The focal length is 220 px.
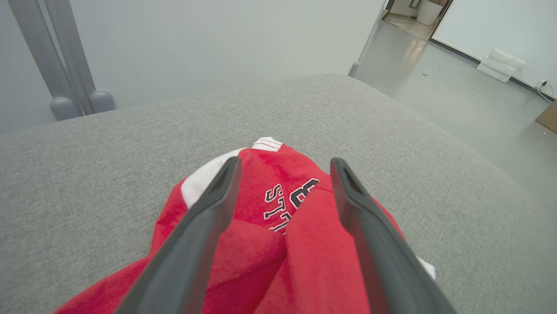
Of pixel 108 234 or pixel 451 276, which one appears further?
pixel 451 276

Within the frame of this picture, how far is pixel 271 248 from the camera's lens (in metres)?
0.122

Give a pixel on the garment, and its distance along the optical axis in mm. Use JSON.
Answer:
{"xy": [302, 251], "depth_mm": 119}

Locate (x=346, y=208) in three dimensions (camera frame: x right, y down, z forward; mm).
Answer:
(25, 19, 83)

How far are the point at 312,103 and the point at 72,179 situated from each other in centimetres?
30.1

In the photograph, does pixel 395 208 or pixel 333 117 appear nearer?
pixel 395 208

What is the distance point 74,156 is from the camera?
18.7 cm

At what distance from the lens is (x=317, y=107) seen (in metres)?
0.341

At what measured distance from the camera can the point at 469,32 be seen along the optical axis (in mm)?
2517

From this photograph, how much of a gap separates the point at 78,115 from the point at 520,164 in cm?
191.9

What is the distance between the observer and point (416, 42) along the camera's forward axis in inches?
111.79

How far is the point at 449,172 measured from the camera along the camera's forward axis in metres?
0.305

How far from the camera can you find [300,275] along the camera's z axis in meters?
0.110

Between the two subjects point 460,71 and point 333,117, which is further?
point 460,71

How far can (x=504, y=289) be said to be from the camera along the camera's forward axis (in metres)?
0.197

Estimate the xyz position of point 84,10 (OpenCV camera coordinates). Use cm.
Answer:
(-33.7, -25.4, 36.0)

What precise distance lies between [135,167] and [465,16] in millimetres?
3707

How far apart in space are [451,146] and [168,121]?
437 millimetres
